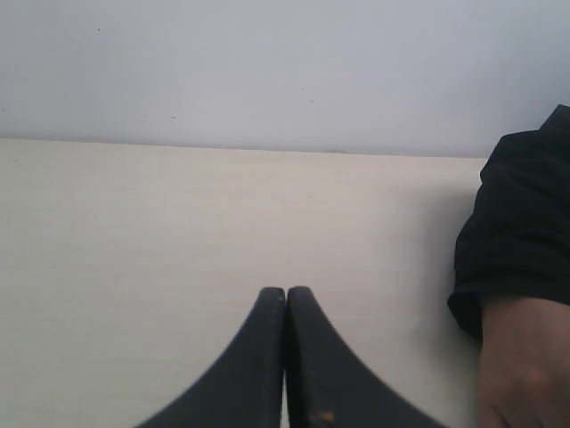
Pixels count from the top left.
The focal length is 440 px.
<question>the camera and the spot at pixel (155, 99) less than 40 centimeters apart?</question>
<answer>No</answer>
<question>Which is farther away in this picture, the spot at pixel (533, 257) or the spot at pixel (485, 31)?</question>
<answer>The spot at pixel (485, 31)</answer>
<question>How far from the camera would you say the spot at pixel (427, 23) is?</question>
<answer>60.1 centimeters</answer>
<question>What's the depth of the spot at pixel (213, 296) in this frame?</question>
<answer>40.3 centimeters</answer>
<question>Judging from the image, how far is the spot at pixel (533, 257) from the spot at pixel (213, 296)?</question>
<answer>26.4 centimeters</answer>
